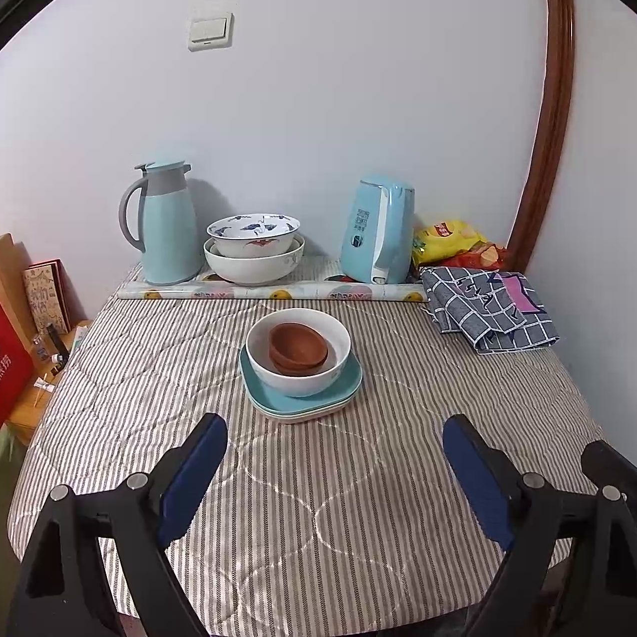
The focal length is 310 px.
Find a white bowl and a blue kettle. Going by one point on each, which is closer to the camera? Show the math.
White bowl: pixel (291, 385), depth ≈ 31.9 cm
Blue kettle: pixel (374, 248), depth ≈ 54.9 cm
Compare the depths: 31.9 < 54.9
Answer: white bowl
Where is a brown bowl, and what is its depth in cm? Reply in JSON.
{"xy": [299, 349], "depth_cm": 36.9}
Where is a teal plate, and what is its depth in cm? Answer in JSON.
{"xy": [349, 379], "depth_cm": 36.6}
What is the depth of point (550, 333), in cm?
49.8
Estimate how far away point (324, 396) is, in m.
0.349
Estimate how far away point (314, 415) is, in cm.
33.9
